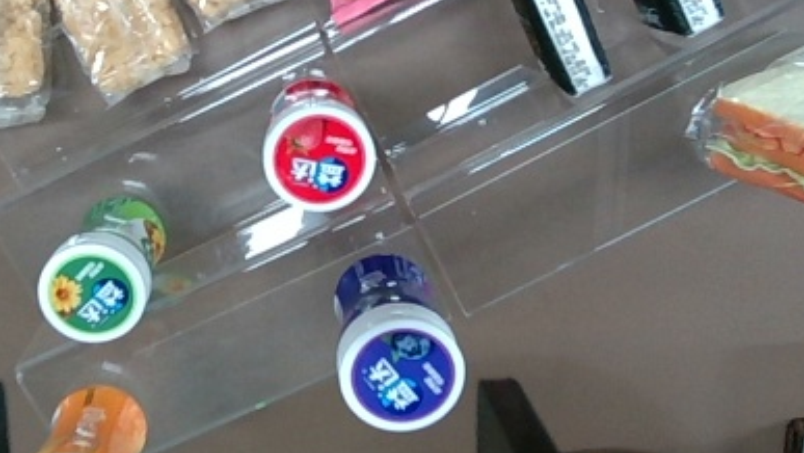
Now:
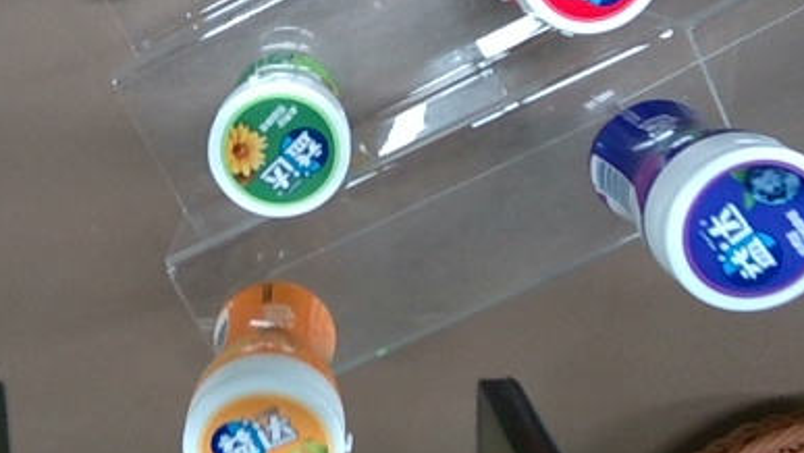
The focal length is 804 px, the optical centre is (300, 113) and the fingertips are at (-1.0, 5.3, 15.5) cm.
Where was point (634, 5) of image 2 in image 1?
[353, 191]
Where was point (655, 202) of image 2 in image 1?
[339, 352]
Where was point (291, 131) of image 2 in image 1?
[99, 280]
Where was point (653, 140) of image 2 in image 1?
[363, 295]
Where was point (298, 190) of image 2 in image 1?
[106, 323]
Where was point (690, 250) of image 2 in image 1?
[357, 389]
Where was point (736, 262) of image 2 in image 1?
[390, 398]
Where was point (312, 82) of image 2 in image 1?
[117, 242]
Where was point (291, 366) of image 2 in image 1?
out of view
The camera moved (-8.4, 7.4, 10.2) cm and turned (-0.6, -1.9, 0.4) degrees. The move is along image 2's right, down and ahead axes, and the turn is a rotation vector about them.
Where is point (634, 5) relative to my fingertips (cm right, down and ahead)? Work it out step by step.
In image 1: (353, 191)
Lens distortion: small
Corrected for the turn = (353, 191) rotated by (0.6, 1.9, -0.4) degrees = (380, 182)
Parallax in x = 380 - 634 = -254 px
Pixels from centre = 380 - 300 = 80 px
Depth = (focal length * move right - pixels from centre * move ahead) / parallax = (804 * (-8.4) - 80 * 10.2) / (-254) = (-6753.6 - 816) / (-254) = -7569.6 / (-254) = 29.8 cm
Right of the camera = (x - centre x) * depth / focal length = (634 - 300) * 29.8 / 804 = 12.4 cm
Down from the camera = (y - centre y) * depth / focal length = (5 - 113) * 29.8 / 804 = -4.0 cm
Offset = (right, down, depth) - fingertips = (12.4, -4.0, 29.8) - (-1.0, 5.3, 15.5) = (13.4, -9.3, 14.3) cm
Between the fingers? no
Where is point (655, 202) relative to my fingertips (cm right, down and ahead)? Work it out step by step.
In image 1: (339, 352)
Lens distortion: small
Corrected for the turn = (339, 352) rotated by (0.6, 1.9, -0.4) degrees = (367, 343)
Parallax in x = 367 - 655 = -288 px
Pixels from centre = 367 - 300 = 67 px
Depth = (focal length * move right - pixels from centre * move ahead) / parallax = (804 * (-8.4) - 67 * 10.2) / (-288) = (-6753.6 - 683.4) / (-288) = -7437 / (-288) = 25.8 cm
Right of the camera = (x - centre x) * depth / focal length = (655 - 300) * 25.8 / 804 = 11.4 cm
Down from the camera = (y - centre y) * depth / focal length = (202 - 113) * 25.8 / 804 = 2.9 cm
Offset = (right, down, depth) - fingertips = (11.4, 2.9, 25.8) - (-1.0, 5.3, 15.5) = (12.4, -2.4, 10.3) cm
Between the fingers? no
